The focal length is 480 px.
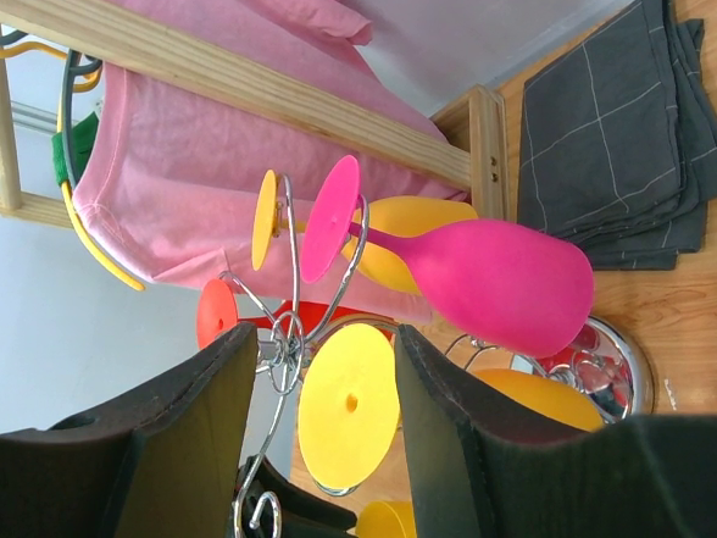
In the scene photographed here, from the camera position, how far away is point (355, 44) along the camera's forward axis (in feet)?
1.95

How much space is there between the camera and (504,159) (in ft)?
2.02

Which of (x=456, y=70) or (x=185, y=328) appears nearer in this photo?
(x=456, y=70)

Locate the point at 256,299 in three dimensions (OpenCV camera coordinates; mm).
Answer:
(-80, 24, 368)

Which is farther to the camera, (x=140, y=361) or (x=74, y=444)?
(x=140, y=361)

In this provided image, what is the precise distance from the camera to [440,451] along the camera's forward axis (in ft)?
0.27

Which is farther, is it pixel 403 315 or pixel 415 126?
pixel 415 126

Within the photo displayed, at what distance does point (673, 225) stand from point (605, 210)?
63 millimetres

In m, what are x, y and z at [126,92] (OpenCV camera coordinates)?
(-0.201, -0.153, 0.403)

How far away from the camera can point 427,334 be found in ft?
2.27

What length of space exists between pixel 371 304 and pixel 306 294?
0.06 metres

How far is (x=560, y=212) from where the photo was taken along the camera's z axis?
512 millimetres

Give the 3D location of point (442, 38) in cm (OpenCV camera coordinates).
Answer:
(10.9, -30.2, 62.5)

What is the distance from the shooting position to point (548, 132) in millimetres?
547

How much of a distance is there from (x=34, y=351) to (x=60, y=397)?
9.1 cm

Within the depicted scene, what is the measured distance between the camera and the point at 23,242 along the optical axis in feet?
2.71

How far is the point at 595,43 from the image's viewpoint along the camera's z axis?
512 mm

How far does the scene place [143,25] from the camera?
0.40m

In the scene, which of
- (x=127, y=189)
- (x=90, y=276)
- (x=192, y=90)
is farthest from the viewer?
(x=90, y=276)

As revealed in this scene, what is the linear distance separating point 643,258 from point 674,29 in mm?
218

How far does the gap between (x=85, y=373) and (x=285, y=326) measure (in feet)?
2.24

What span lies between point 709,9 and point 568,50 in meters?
0.13

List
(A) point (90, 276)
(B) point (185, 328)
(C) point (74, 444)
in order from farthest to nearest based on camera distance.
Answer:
(B) point (185, 328) → (A) point (90, 276) → (C) point (74, 444)
